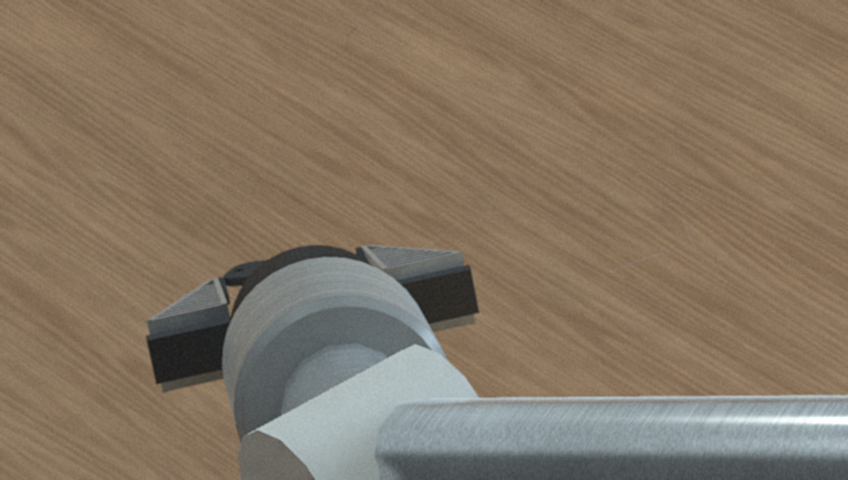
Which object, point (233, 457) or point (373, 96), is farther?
point (373, 96)

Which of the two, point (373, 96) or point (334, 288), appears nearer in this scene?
point (334, 288)

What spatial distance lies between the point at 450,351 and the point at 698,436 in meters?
0.802

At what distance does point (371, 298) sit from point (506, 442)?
13.3cm

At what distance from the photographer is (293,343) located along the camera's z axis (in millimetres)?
922

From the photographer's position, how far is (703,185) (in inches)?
65.76

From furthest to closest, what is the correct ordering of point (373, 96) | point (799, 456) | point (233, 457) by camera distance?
point (373, 96)
point (233, 457)
point (799, 456)

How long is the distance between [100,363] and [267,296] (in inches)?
23.94

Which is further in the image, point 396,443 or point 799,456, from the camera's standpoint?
point 396,443

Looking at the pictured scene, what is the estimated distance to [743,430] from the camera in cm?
75.6

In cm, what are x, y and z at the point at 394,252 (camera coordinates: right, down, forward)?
(-1.1, 0.5, 108.0)

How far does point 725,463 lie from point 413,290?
0.294 meters

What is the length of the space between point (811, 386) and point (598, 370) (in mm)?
115

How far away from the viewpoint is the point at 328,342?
36.37 inches

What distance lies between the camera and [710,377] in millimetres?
1556

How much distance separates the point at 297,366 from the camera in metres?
0.924

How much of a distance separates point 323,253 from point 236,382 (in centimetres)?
9.5

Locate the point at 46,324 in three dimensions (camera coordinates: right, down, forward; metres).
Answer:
(-0.206, 0.046, 1.570)

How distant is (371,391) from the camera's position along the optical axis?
0.848 m

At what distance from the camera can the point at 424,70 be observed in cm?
173.9

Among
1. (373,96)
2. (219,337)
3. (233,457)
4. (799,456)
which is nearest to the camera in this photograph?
(799,456)

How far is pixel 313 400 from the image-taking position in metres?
0.851

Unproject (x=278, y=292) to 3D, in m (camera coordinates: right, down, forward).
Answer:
(-0.048, 0.017, 0.951)
